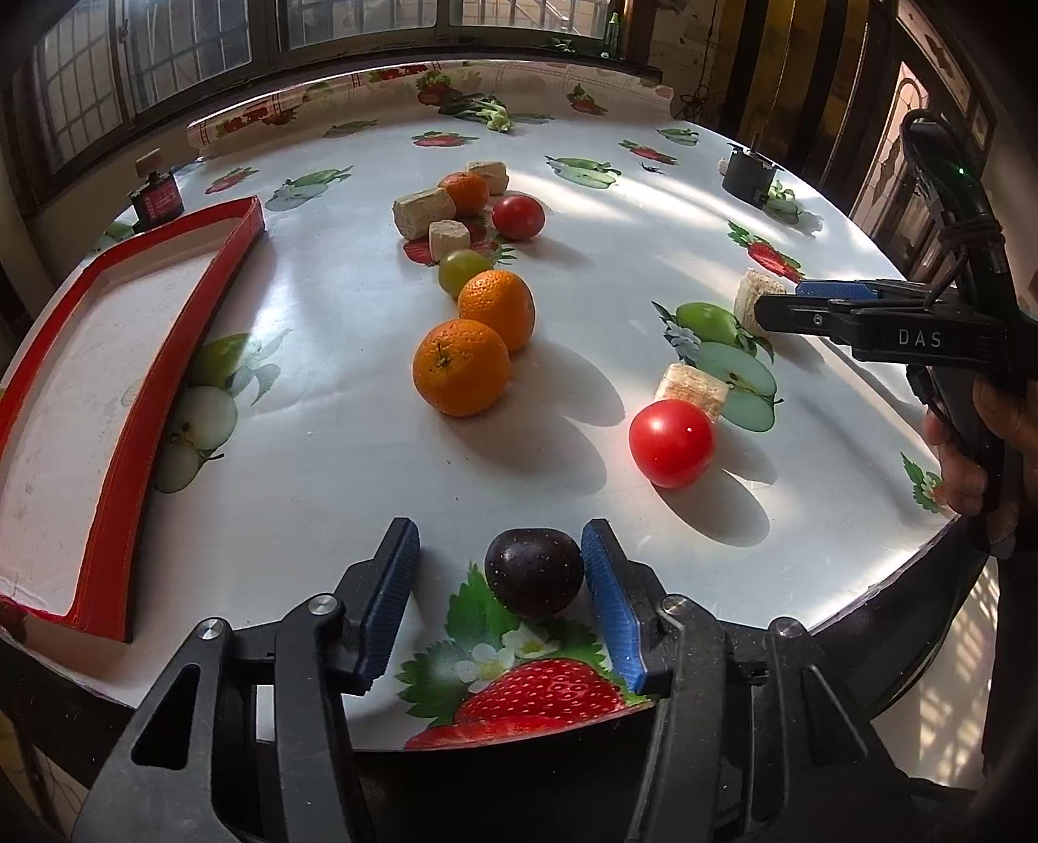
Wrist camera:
Is the breadth of the dark plum smaller than 6cm?
Answer:
Yes.
depth from camera for the red tomato
Answer in centimetres. Just the number.
Answer:
12.3
Tell me: the black cup or the dark plum, which is nearer the camera?
Answer:
dark plum
